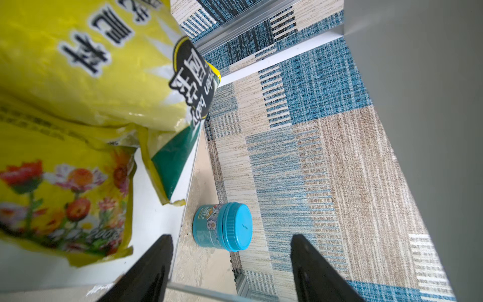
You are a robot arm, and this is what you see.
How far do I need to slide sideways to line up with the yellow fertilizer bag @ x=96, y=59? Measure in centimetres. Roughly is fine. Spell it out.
five centimetres left

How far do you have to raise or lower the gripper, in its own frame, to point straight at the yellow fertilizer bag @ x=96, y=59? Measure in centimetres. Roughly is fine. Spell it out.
nine centimetres up

